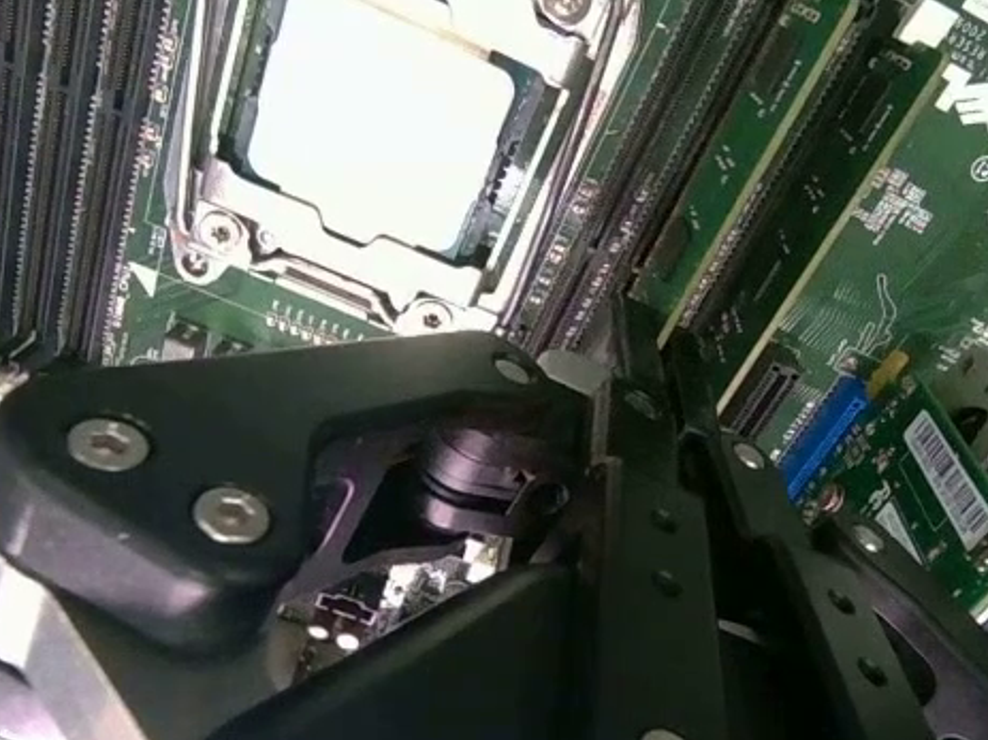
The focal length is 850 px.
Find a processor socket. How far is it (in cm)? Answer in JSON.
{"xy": [395, 114], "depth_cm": 15.6}
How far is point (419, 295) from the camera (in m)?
0.179
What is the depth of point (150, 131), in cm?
16.6
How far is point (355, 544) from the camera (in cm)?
10.0
